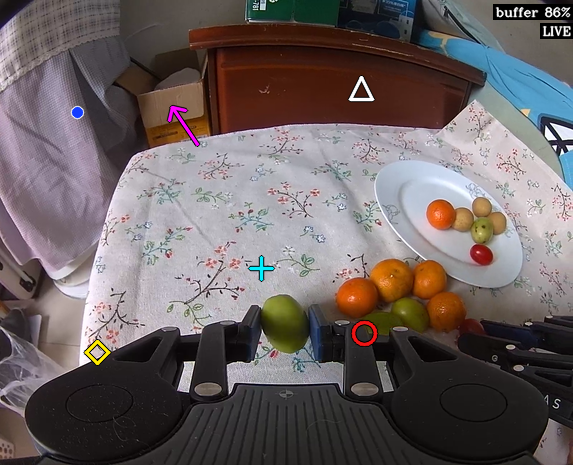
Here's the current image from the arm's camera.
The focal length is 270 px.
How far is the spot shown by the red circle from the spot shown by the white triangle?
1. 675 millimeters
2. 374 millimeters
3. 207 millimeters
2.
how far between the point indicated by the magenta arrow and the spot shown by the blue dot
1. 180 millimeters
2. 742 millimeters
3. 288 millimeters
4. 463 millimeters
1.
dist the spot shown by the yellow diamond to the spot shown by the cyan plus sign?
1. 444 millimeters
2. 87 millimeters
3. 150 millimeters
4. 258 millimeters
3.
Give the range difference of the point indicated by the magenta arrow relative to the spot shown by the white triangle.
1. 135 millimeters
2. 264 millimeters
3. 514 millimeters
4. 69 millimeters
4.
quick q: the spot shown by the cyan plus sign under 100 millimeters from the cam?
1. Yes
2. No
2.
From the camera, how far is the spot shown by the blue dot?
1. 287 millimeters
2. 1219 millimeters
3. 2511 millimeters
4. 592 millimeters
1.
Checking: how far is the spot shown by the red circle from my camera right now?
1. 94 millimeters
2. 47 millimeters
1.
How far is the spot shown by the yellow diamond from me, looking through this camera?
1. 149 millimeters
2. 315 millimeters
1.
